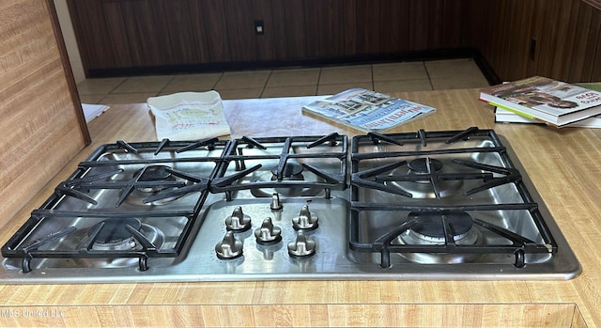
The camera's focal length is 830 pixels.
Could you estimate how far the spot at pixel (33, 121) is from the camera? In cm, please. 153 cm
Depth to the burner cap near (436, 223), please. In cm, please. 133 cm
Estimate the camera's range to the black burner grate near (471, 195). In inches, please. 59 in
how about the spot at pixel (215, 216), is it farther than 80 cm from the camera Yes
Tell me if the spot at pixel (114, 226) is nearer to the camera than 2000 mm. Yes
